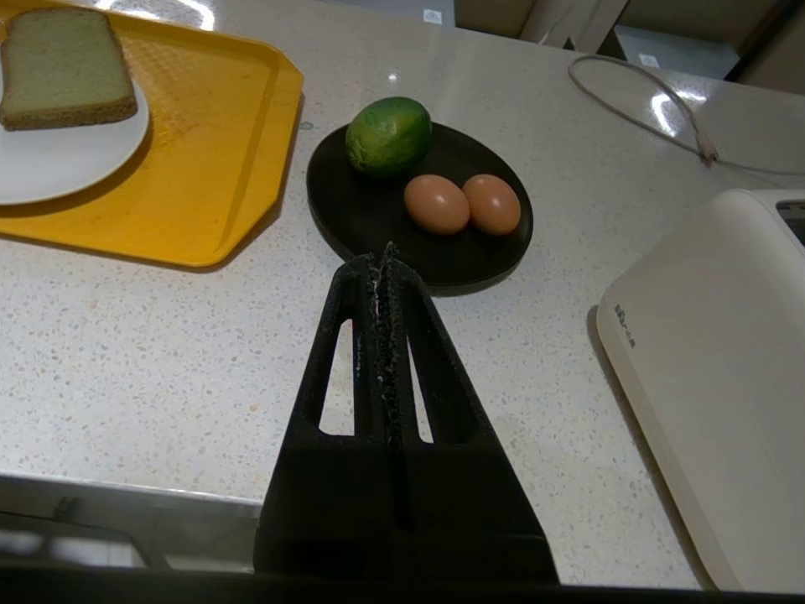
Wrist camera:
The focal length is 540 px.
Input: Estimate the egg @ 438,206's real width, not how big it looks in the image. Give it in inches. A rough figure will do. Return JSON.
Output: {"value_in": 2}
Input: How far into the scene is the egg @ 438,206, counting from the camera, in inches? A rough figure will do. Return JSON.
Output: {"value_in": 17}
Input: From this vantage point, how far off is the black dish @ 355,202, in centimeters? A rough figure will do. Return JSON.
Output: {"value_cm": 47}
